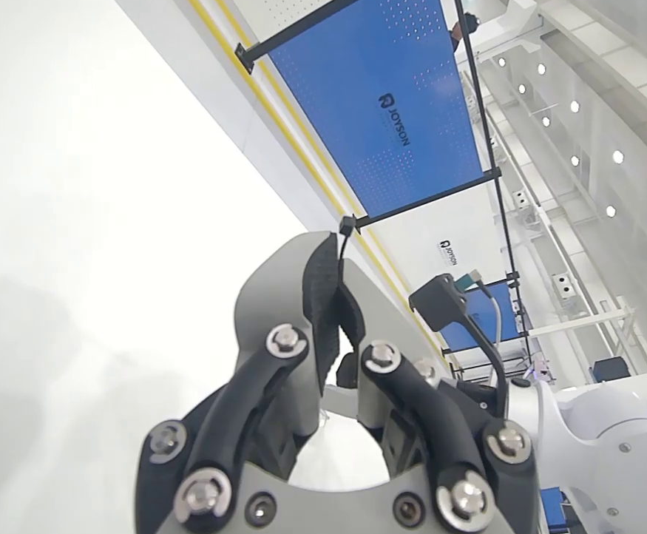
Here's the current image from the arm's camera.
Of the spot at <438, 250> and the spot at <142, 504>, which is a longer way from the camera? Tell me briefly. the spot at <438, 250>
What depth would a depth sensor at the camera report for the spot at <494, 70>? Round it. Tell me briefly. Approximately 20 feet.
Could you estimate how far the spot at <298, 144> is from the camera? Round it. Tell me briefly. 7 feet.
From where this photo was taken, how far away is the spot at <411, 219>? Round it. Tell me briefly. Estimated at 10 feet.
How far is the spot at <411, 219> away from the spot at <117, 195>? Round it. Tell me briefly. Roughly 9 feet.
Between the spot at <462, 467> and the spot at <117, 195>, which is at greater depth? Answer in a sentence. The spot at <117, 195> is further away.
